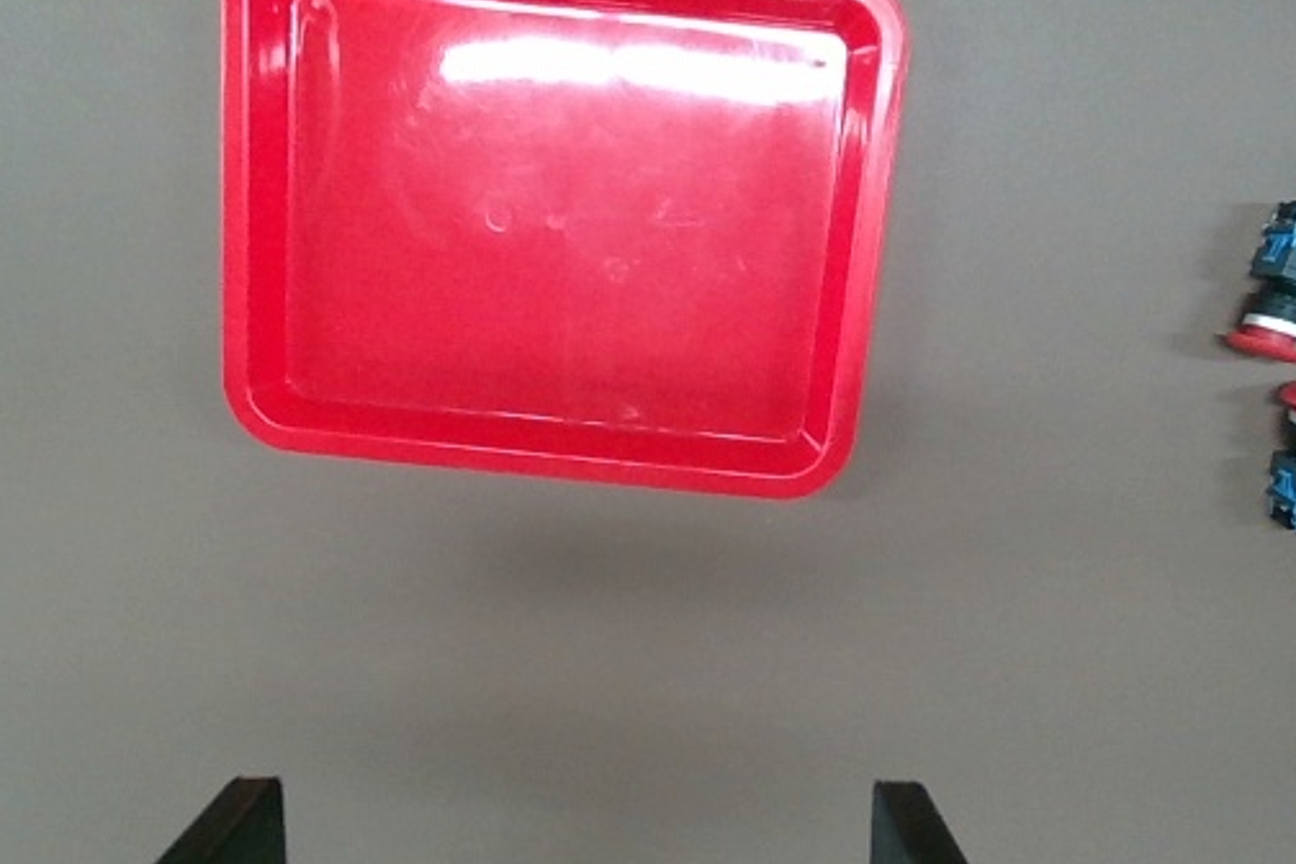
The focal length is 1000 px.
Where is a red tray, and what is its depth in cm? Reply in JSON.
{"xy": [559, 189], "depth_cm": 52.0}
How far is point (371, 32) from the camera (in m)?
0.505
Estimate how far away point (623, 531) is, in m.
0.561
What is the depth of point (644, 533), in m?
0.561
